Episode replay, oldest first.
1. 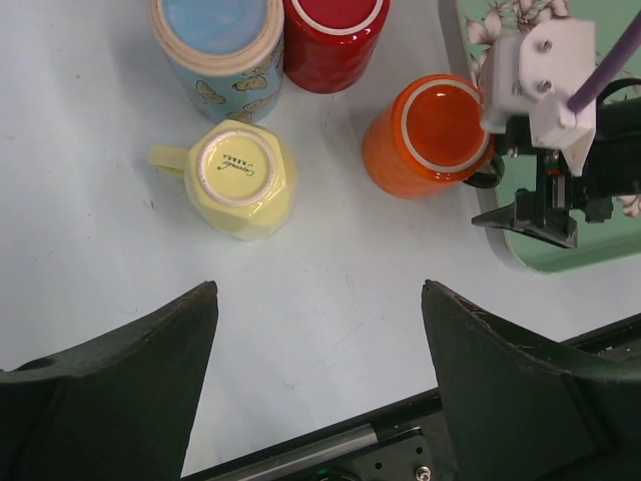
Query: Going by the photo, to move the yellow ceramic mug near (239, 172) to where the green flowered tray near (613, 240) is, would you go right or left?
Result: Right.
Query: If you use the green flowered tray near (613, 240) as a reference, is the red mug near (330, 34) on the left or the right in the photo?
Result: Left.
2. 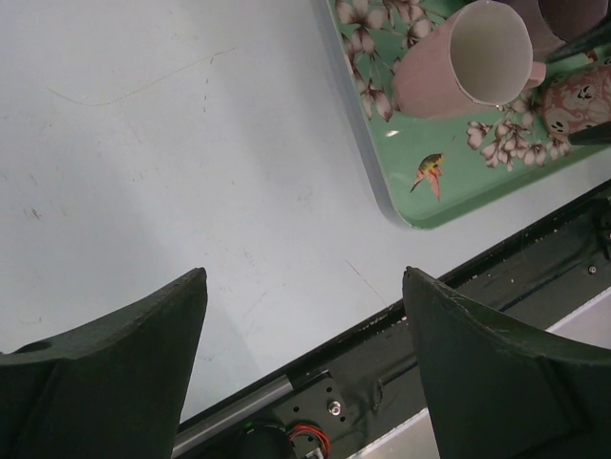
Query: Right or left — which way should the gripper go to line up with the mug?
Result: Right.
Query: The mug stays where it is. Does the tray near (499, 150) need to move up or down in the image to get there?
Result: Up.
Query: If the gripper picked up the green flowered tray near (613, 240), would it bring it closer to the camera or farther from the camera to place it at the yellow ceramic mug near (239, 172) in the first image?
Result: Closer.
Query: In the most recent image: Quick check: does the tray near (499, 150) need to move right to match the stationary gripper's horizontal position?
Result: No.
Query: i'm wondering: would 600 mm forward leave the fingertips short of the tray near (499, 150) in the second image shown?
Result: No.
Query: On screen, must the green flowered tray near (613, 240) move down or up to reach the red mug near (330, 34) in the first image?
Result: Up.
